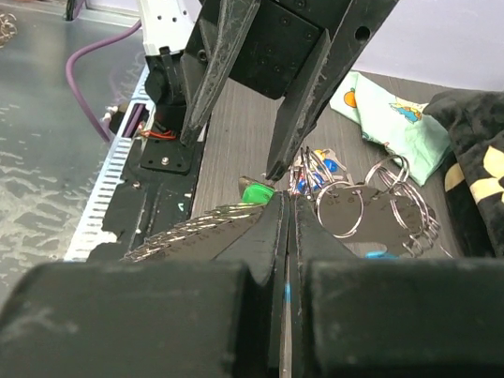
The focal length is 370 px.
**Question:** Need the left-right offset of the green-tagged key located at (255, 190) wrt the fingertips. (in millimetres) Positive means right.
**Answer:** -14

